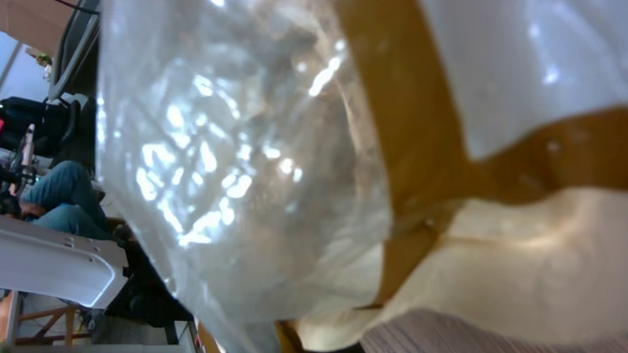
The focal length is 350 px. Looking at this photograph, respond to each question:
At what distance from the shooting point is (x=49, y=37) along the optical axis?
717 mm

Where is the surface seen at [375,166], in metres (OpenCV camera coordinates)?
(0.038, -0.006, 0.217)

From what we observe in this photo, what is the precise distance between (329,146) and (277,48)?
71 mm

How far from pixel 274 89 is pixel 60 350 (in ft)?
5.785

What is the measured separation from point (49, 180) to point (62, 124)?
169.6 cm

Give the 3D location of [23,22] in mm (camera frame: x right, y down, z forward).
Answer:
(-617, -327, 717)

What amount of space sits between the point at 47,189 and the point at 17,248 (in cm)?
177.0

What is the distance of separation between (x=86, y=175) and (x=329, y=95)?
2134 mm

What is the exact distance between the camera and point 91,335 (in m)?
1.825

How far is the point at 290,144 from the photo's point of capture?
208 mm

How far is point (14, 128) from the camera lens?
2.540 meters

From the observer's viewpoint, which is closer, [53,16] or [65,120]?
[53,16]

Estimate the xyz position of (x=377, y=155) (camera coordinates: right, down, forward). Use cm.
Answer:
(4.0, -1.3, 21.8)

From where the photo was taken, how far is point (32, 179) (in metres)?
2.078

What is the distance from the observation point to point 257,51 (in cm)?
21.7

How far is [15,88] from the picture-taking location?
315.2 centimetres

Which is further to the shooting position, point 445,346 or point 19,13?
point 19,13

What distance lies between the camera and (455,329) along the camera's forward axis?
30.2cm

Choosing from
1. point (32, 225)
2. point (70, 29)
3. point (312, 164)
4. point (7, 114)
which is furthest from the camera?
point (7, 114)

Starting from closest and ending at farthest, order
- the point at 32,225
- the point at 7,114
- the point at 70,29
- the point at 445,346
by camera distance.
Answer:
the point at 445,346 < the point at 32,225 < the point at 70,29 < the point at 7,114

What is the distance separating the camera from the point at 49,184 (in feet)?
5.740

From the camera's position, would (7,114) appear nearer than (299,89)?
No
